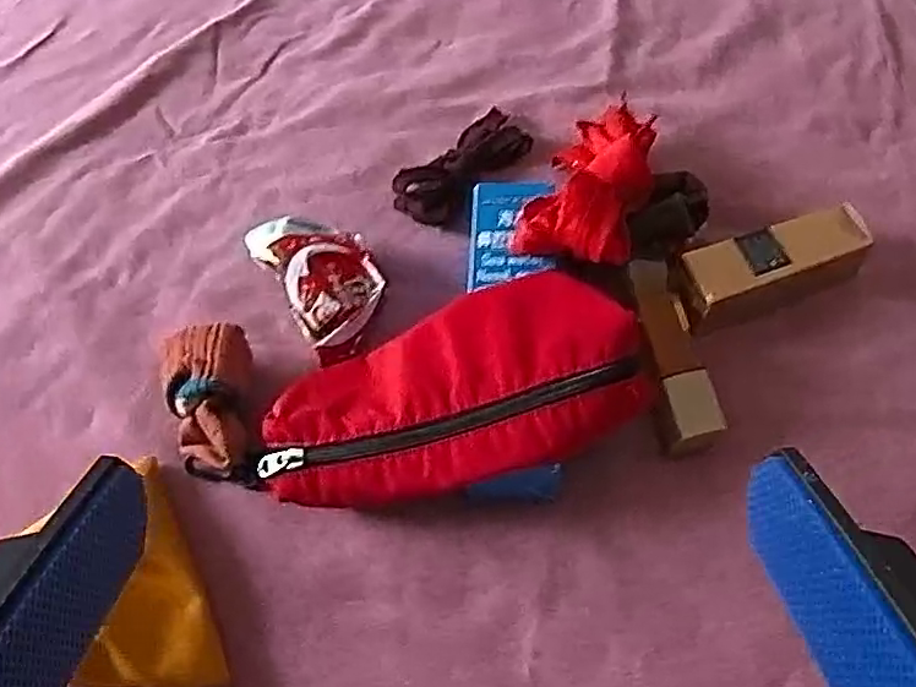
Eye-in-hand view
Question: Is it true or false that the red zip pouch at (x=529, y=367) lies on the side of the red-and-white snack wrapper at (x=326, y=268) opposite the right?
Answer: false

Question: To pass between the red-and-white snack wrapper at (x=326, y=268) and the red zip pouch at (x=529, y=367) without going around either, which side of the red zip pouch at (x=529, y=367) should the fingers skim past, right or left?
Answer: left

